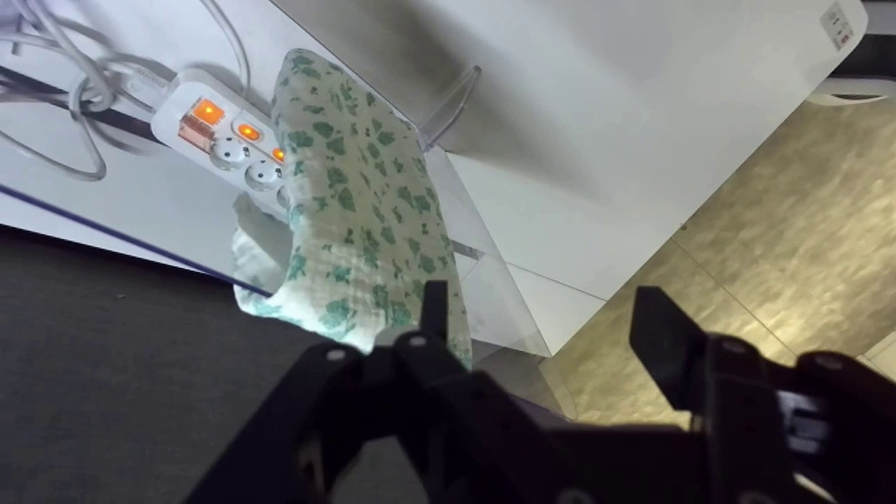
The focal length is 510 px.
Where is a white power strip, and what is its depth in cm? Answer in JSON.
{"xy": [206, 123], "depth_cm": 50.0}
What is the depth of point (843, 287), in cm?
291.5
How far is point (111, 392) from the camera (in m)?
0.499
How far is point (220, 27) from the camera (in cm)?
49.6
